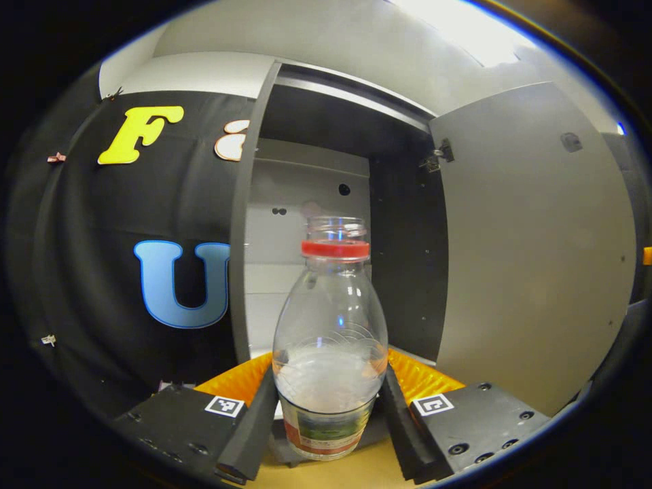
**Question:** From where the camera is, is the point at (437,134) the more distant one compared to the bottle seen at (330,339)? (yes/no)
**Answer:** yes

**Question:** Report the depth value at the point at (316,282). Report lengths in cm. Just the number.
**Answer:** 9.6

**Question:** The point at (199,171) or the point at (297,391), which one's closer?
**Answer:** point at (297,391)

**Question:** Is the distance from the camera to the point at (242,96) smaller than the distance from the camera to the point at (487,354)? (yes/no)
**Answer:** no

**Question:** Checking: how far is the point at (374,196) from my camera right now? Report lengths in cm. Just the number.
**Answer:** 61.5

